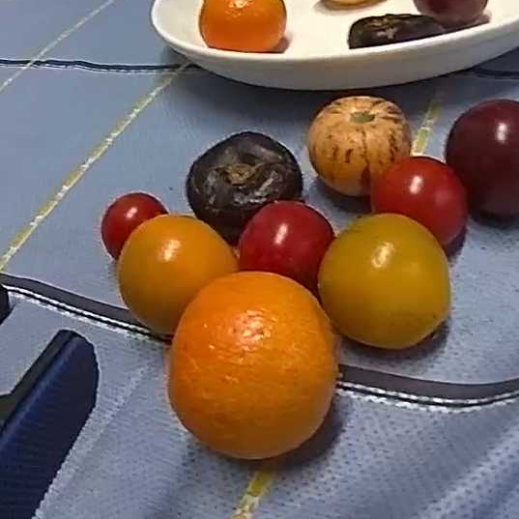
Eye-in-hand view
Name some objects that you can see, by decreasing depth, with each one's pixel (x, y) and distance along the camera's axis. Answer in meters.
dark wrinkled fruit: [390, 28], 0.249 m
dark wrinkled fruit: [243, 173], 0.215 m
red cherry tomato: [124, 215], 0.207 m
red cherry tomato: [424, 189], 0.185 m
red cherry tomato: [289, 239], 0.178 m
orange fruit: [165, 262], 0.172 m
yellow tomato: [384, 281], 0.155 m
orange fruit: [253, 366], 0.128 m

